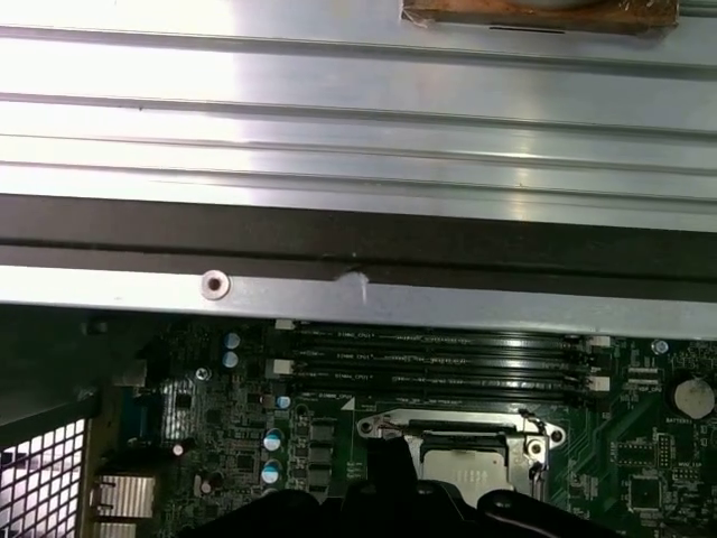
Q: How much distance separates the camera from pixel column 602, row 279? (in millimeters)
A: 74 mm from the camera.
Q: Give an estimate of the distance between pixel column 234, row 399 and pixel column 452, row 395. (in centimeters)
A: Roughly 10.7 cm.
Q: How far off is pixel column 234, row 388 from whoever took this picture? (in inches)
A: Roughly 8.6 in from the viewpoint.
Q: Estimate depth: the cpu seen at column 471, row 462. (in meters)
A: About 0.208 m.
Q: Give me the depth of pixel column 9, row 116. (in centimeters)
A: The camera is 25.2 cm from pixel column 9, row 116.
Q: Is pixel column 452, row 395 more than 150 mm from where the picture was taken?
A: Yes.
